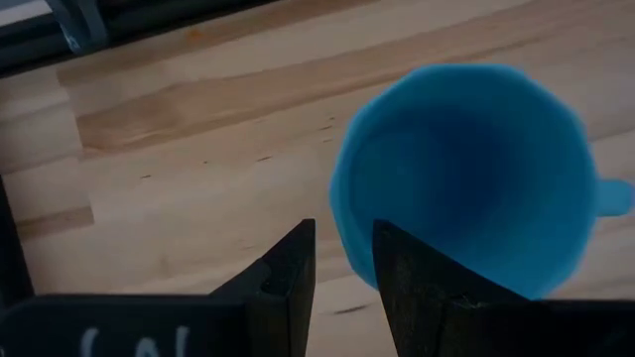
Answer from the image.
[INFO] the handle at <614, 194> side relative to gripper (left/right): right
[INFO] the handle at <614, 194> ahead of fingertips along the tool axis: 1.7 cm
